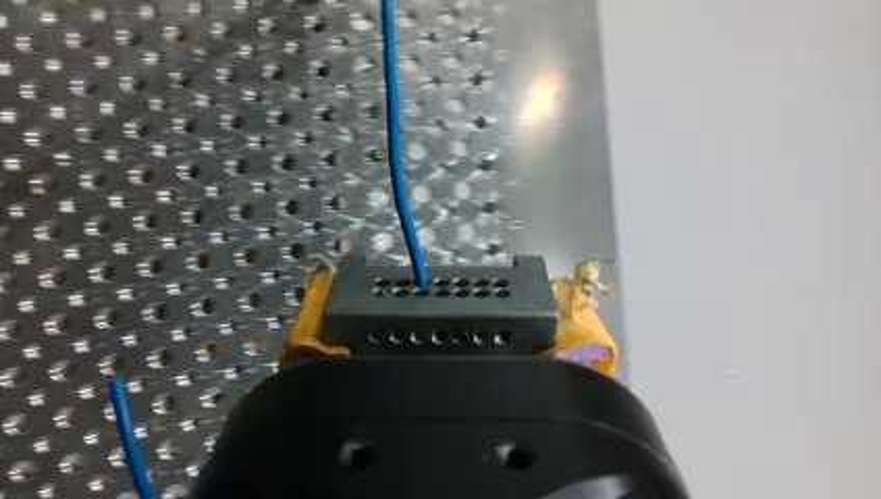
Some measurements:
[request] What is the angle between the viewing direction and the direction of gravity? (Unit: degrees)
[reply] about 9 deg
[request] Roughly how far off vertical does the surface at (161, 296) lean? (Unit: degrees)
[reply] about 89 deg
